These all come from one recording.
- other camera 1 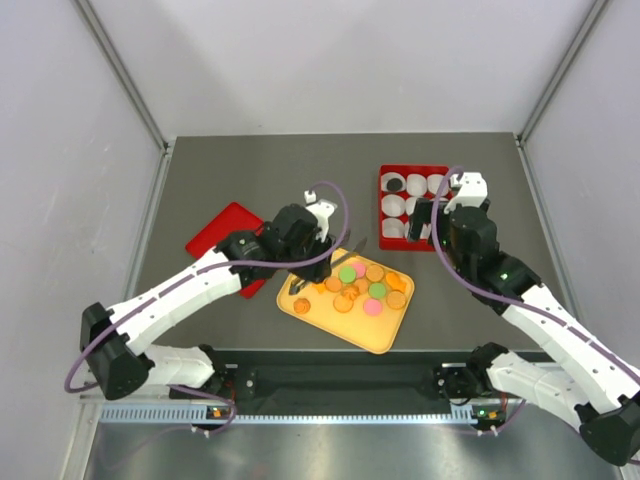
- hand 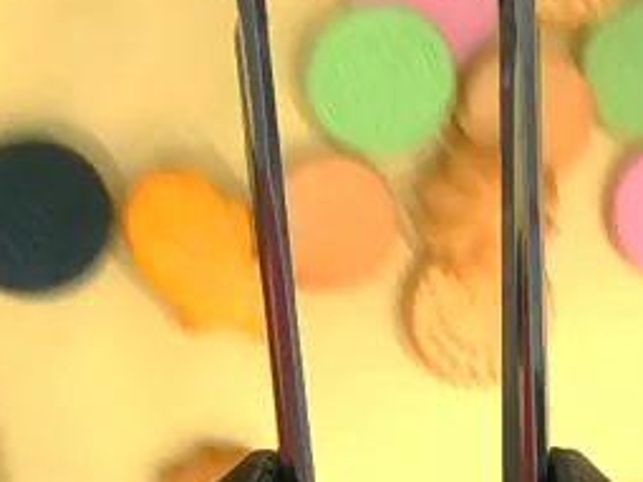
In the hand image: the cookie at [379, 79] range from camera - 290 millimeters
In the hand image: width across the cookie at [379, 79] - 44 millimeters
